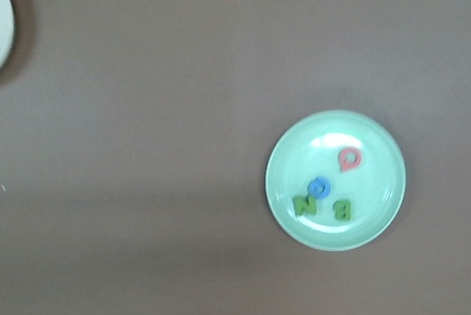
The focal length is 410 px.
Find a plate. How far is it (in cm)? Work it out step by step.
Location: (336, 170)
Edge pixels: (265, 180), (405, 180)
Span in pixels = 405 - 265 = 140 px
Physical span ≈ 19.8 cm
Distance = focal length * physical span / span in pixels = 410 * 19.8 / 140 = 58.0 cm
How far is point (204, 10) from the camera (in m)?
0.580
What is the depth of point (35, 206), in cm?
63.4
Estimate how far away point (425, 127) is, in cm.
59.3
